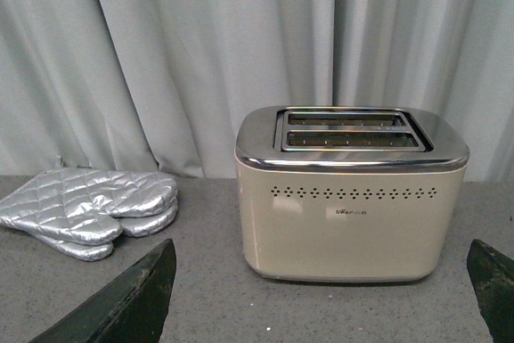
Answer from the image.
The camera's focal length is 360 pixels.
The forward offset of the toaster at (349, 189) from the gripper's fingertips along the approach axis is 22cm.
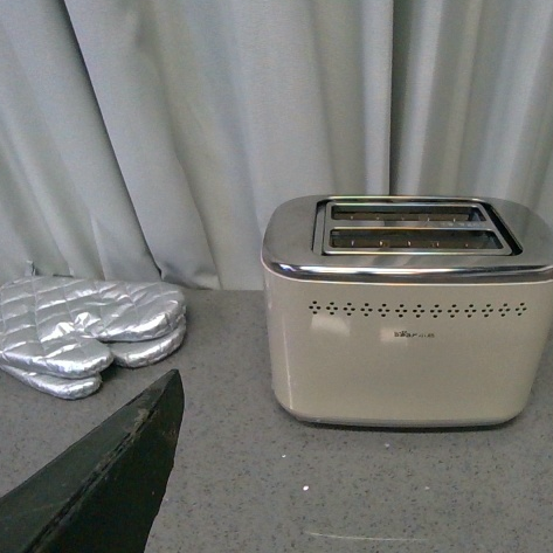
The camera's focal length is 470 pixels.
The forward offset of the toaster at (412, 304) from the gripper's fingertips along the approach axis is 22cm.
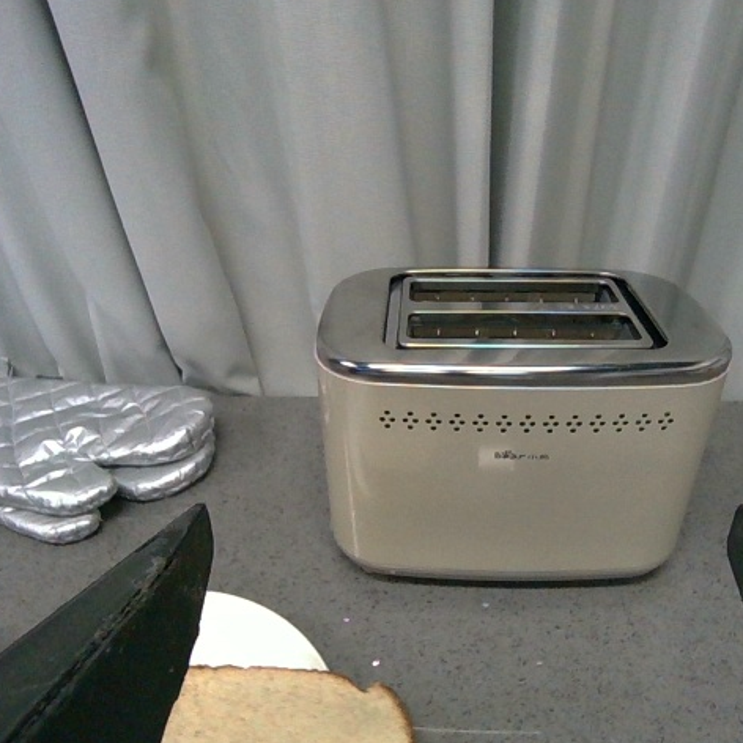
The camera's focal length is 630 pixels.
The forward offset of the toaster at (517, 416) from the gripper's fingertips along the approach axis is 22cm.
